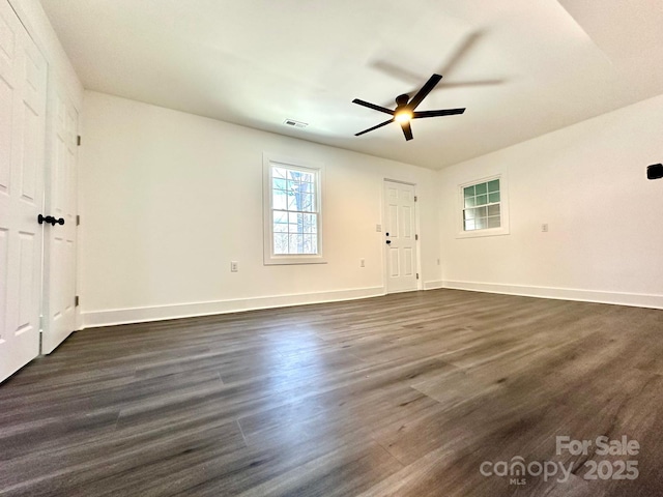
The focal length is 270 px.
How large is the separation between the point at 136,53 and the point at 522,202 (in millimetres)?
5468

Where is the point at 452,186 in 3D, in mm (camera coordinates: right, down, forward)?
(2528, -1291, 5645)

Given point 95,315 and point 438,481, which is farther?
point 95,315

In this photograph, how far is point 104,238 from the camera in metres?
2.92

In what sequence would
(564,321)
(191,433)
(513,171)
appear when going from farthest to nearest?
(513,171)
(564,321)
(191,433)

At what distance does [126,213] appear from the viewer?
119 inches

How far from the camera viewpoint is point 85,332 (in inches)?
102

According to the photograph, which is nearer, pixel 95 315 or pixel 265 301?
pixel 95 315

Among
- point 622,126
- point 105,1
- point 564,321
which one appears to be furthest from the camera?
point 622,126

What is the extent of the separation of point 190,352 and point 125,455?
111 cm

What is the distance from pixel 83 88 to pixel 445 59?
12.2 ft

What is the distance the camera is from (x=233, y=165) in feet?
12.0

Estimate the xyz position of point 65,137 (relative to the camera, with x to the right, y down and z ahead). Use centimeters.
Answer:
(-237, -99, 240)

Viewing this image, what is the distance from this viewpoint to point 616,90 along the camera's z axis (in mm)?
3082

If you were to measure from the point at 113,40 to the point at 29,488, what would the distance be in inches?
119

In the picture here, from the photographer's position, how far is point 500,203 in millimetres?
4840

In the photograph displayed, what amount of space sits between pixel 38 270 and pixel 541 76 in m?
4.74

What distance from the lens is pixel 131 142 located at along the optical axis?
308cm

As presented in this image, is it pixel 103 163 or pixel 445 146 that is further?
pixel 445 146

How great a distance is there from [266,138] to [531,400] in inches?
157

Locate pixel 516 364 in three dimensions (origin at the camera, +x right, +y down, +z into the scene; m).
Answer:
(1.17, 0.74, 1.71)

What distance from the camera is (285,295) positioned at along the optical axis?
3.92 meters

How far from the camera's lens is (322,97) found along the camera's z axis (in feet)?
10.1
